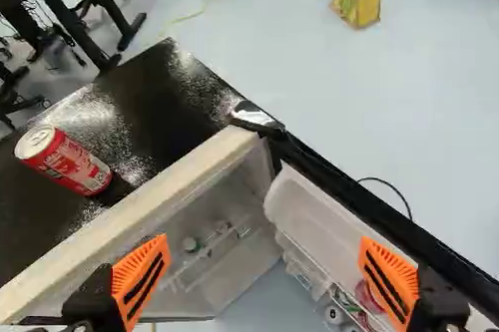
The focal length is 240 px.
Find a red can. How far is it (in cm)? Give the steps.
Pixel: (73, 162)
Edges: (53, 180), (76, 142)
Apparent size = √((76 − 53)² + (180 − 142)²) = 44 px
Real size ≈ 6.0 cm
Distance from the camera = focal length × real size / apparent size = 240 × 6.0 / 44 = 32.7 cm
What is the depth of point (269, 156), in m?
0.430
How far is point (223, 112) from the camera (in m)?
0.416
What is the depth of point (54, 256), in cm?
34.0
